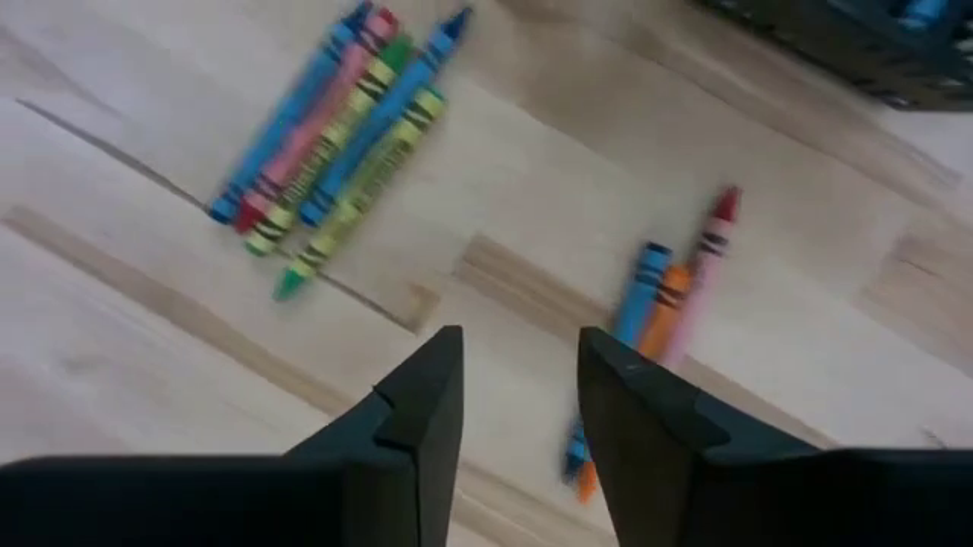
1. If rows were numbered upward starting from the bottom edge, which of the orange crayon at (x=677, y=280) or the blue crayon at (x=312, y=82) would be in a higher-numbered row?
the blue crayon
2. Which would survive longer if the image were gradually cropped from the left: the blue crayon at (x=312, y=82) or the red crayon at (x=718, y=230)?
the red crayon
3. If you rotated the image a half turn, which side of the blue crayon at (x=312, y=82) would the orange crayon at (x=677, y=280) be on, right or left?
left
4. Suppose the picture were reflected as in a mirror. Where would the orange crayon at (x=677, y=280) sit relative to the gripper, right or left?
left
5. A hand reaching in from which edge of the photo is less likely to knock the black basket at (x=893, y=44), left or right?
left
